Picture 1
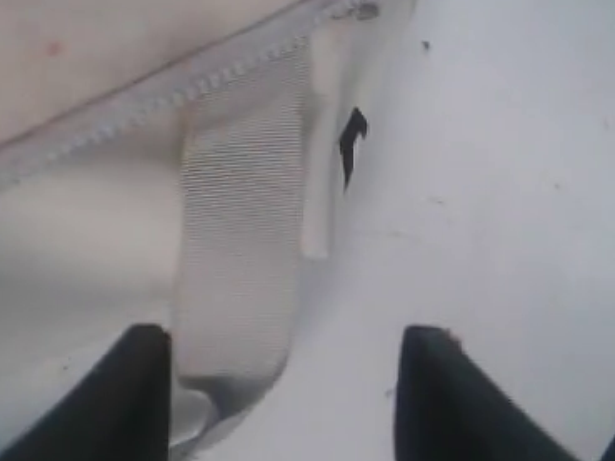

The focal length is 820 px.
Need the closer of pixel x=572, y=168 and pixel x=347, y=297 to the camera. Pixel x=347, y=297.
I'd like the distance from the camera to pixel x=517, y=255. It's roughly 36.1 cm from the lens.
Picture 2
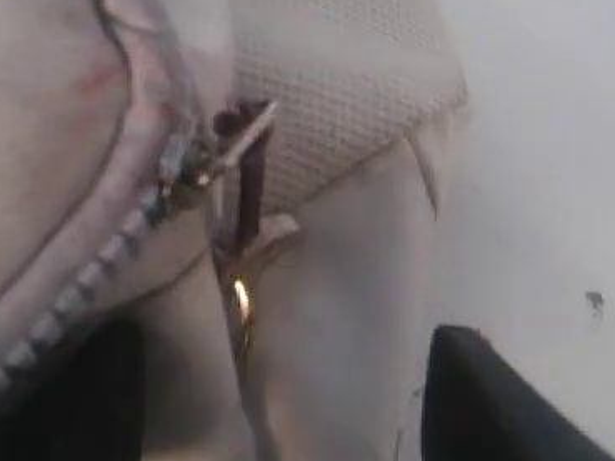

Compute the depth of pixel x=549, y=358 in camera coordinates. 18.1 cm from the camera.
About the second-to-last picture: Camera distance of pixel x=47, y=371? It's 24.9 cm away.
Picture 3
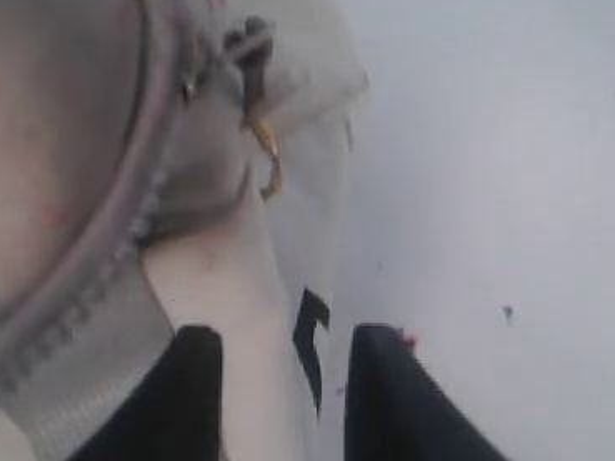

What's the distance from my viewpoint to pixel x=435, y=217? 30.0 cm.
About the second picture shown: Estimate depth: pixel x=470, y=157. 19.2 cm, roughly.
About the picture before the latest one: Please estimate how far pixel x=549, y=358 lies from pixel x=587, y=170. Roughly 4.6 cm.
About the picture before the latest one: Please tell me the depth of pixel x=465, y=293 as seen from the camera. 18.2 cm or so.
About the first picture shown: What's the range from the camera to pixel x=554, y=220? About 37.4 cm from the camera.
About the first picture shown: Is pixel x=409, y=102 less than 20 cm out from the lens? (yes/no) No.
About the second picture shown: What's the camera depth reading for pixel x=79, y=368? About 9.8 cm from the camera.
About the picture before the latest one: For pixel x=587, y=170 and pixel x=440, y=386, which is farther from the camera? Pixel x=587, y=170 is further away.
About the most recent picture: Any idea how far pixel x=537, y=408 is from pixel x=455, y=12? The distance is about 15.6 cm.
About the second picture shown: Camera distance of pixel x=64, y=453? Depth: 8.3 cm.
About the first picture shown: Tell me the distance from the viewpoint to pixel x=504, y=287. Approximately 35.6 cm.
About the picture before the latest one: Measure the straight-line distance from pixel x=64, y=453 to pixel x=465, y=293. Estimated: 11.5 cm.
